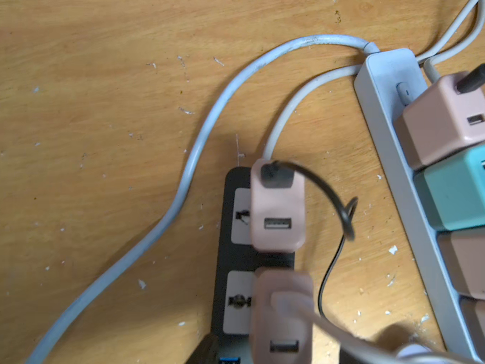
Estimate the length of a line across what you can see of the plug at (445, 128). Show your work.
True span ~ 4.0 cm
Edge pixels: (428, 88), (456, 152)
Span in the image = sqrt((456 - 428)**2 + (152 - 88)**2) = 70 px
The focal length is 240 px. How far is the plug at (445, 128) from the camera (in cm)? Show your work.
Distance = focal length * true span / span in the image = 240 * 4.0 / 70 = 13.7 cm
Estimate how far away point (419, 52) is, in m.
0.226
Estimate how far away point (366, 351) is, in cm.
7.6
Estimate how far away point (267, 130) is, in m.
0.196
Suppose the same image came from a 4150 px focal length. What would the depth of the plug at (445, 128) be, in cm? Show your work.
Distance = focal length * true span / span in the image = 4150 * 4.0 / 70 = 237.1 cm
